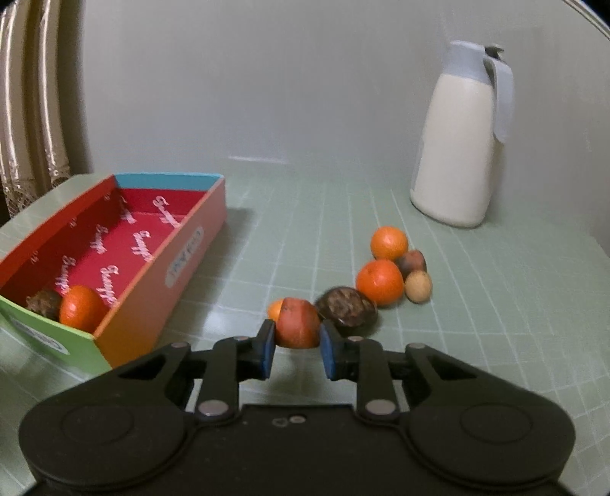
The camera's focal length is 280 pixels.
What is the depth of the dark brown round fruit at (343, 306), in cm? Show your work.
True size: about 4.1 cm
Edge pixels: (325, 292), (369, 327)
Apparent size = sqrt((369 - 325)^2 + (327 - 292)^2) = 56 px
Depth = focal length * true size / apparent size = 280 * 4.1 / 56 = 20.5 cm
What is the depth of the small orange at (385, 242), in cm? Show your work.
True size: about 3.7 cm
Edge pixels: (370, 241), (408, 244)
Apparent size = sqrt((408 - 370)^2 + (244 - 241)^2) = 38 px
Depth = focal length * true size / apparent size = 280 * 3.7 / 38 = 27.3 cm
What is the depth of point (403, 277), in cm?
24.3
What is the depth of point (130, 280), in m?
0.225
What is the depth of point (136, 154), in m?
0.501
